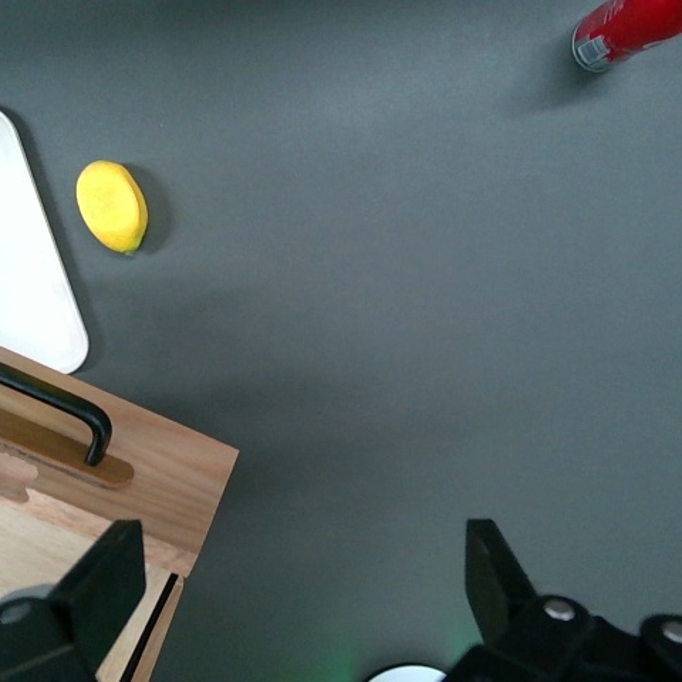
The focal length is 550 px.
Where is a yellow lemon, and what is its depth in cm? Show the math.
Location: (111, 206)
Edges: (91, 163), (135, 251)
Apparent span = sqrt((135 - 91)^2 + (251 - 163)^2) = 98 px
Actual span ≈ 8.5 cm
Depth = focal length * actual span / apparent span = 550 * 8.5 / 98 = 47.7 cm
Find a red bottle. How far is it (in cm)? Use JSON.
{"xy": [632, 26], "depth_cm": 41.9}
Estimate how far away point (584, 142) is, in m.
0.532
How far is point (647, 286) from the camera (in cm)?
56.8
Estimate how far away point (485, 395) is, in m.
0.592
